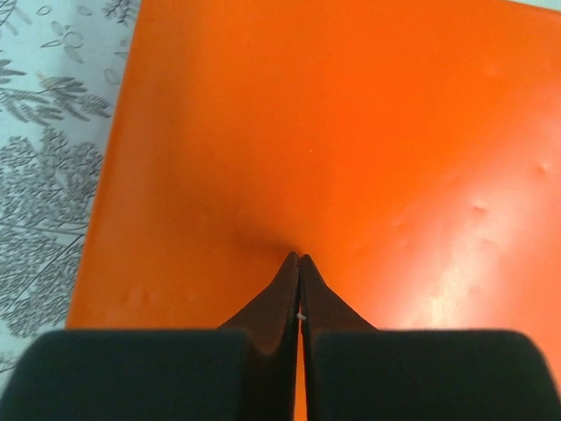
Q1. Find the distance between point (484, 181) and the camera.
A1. 15 centimetres

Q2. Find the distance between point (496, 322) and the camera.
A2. 15 centimetres

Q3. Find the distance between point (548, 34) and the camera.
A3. 15 centimetres

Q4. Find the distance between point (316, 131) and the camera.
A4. 15 centimetres

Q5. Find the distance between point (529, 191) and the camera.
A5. 15 centimetres

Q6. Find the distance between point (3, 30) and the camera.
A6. 19 centimetres

